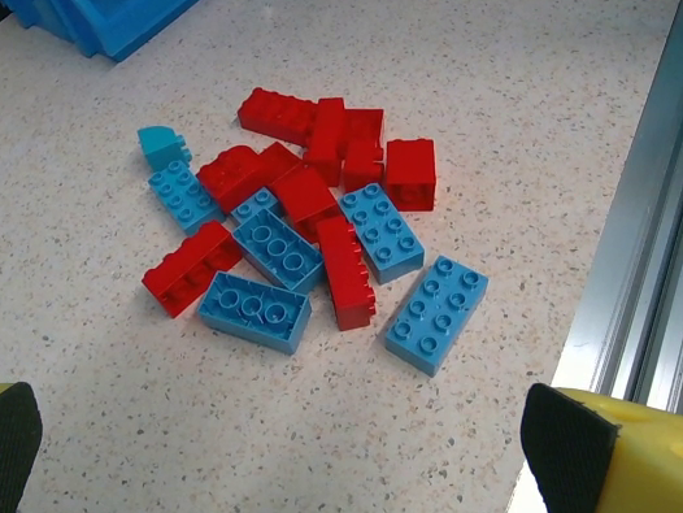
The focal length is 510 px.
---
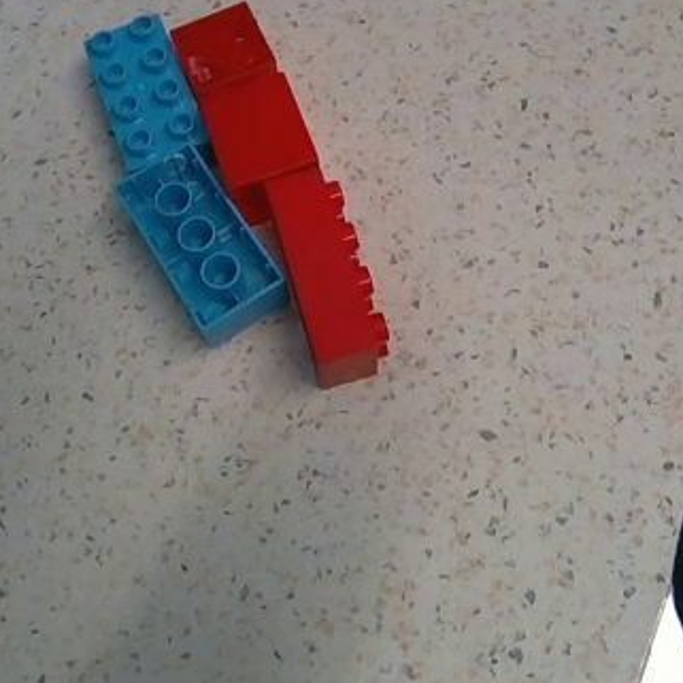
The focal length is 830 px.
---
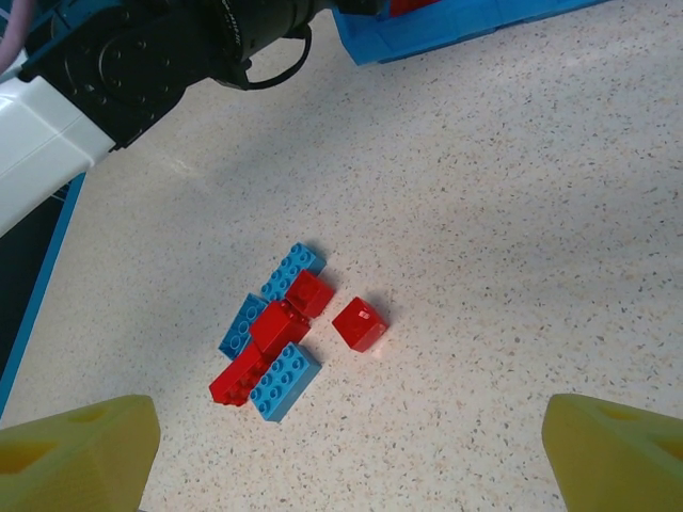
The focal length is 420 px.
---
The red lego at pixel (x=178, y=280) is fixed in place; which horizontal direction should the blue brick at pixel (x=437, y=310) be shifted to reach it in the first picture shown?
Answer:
Left
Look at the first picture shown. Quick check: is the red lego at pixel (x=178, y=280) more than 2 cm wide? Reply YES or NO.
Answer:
YES
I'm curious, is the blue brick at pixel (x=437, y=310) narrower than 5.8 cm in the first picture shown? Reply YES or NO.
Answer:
YES
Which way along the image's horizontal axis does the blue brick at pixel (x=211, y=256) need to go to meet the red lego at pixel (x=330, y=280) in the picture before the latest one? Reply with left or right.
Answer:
Right
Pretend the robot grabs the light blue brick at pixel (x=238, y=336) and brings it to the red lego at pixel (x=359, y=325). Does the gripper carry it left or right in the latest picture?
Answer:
Right
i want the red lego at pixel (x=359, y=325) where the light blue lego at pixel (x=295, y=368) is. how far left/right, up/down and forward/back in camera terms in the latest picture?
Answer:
5.3 cm left, 4.0 cm down, 1.8 cm forward
